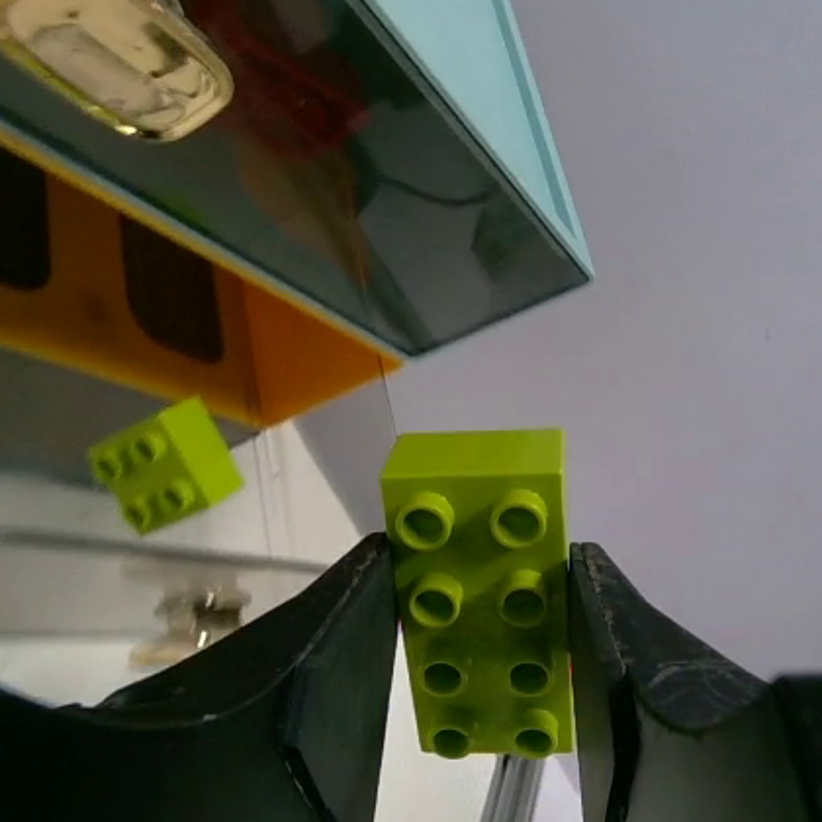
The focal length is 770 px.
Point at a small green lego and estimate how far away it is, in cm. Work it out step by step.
Position in the image: (167, 466)
Opposite edges: (116, 494), (223, 440)
Span in the image = √((223 - 116)² + (494 - 440)²) = 120 px
Real span ≈ 3.5 cm
Depth = focal length · real span / span in the image = 770 · 3.5 / 120 = 22.5 cm
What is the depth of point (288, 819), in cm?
7.5
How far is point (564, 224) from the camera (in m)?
0.262
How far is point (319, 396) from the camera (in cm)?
30.6
